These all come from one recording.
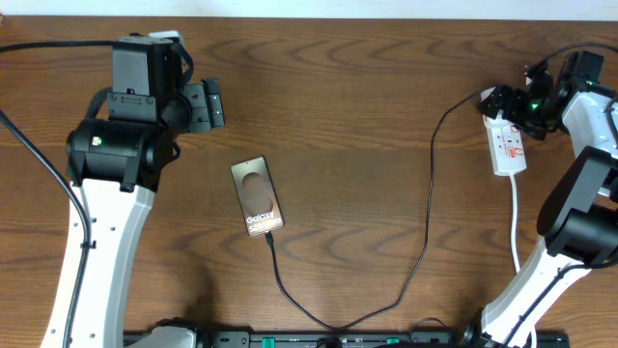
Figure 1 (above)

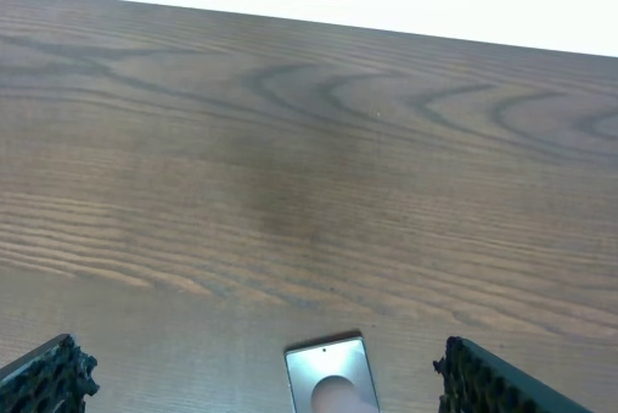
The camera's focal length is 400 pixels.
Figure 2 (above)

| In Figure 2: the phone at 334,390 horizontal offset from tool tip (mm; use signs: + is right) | 56 |
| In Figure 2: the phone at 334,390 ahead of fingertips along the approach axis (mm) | 186 |
